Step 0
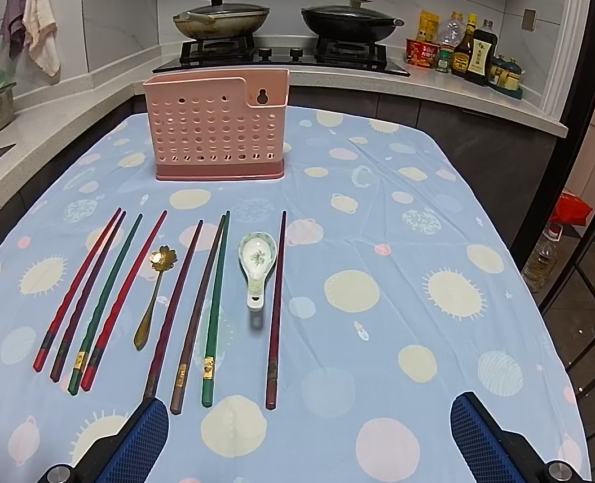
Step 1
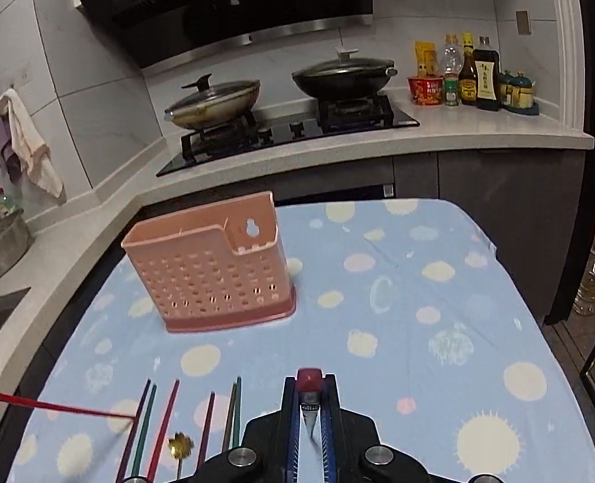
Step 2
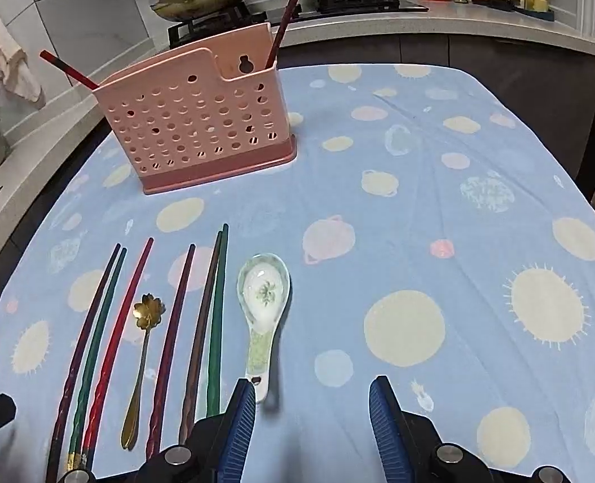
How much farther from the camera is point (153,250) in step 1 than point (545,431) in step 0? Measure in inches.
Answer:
7.0
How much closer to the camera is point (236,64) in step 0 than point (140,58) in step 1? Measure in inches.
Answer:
7.9
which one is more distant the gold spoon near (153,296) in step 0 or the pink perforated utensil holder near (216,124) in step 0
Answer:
pink perforated utensil holder
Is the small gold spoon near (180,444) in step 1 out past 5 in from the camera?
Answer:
Yes.
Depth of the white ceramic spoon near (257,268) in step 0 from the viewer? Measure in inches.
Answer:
13.0
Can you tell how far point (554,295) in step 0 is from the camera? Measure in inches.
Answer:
37.6
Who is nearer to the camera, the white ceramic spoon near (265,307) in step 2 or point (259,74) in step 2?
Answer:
white ceramic spoon near (265,307) in step 2
